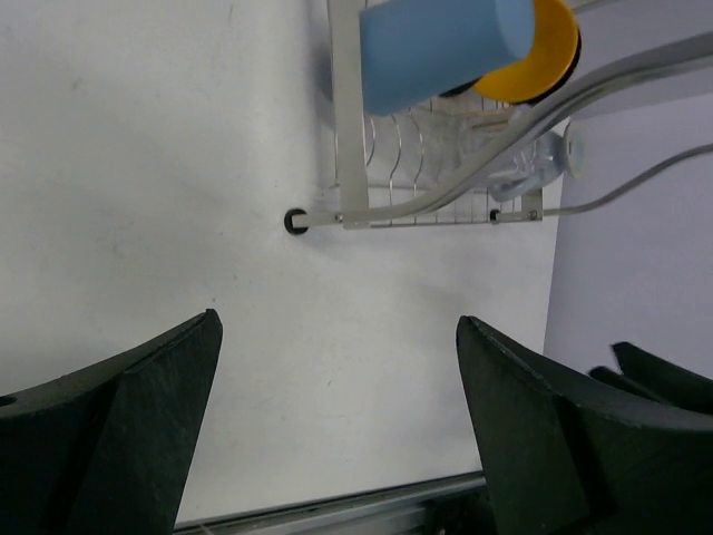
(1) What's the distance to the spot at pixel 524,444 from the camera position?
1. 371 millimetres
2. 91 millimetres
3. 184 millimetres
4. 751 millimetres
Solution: 2
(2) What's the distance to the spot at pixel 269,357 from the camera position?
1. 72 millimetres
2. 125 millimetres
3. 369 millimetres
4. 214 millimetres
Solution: 3
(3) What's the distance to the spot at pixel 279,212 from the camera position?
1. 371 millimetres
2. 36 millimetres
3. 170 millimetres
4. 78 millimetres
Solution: 1
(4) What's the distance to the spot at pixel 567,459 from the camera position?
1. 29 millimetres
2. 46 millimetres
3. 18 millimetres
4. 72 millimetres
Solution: 4
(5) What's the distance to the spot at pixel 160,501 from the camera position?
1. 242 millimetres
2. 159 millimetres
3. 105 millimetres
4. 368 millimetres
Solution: 3
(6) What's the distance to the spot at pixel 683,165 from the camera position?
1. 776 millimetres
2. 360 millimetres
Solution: 1
